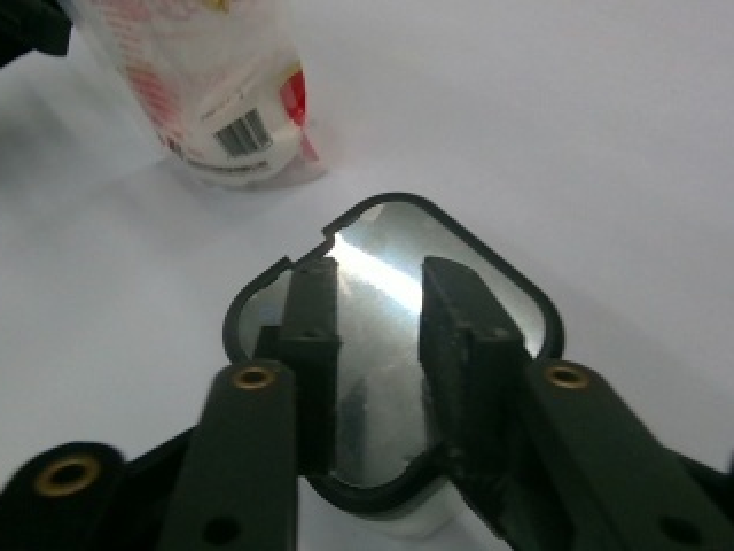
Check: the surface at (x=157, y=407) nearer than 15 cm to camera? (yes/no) No
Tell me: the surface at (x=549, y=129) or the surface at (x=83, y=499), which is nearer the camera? surface at (x=83, y=499)
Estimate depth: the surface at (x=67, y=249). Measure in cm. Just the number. 29.2
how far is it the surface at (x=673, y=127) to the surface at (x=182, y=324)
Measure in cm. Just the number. 26.7
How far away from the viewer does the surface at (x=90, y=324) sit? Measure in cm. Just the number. 25.9
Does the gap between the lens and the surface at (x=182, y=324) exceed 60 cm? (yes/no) No
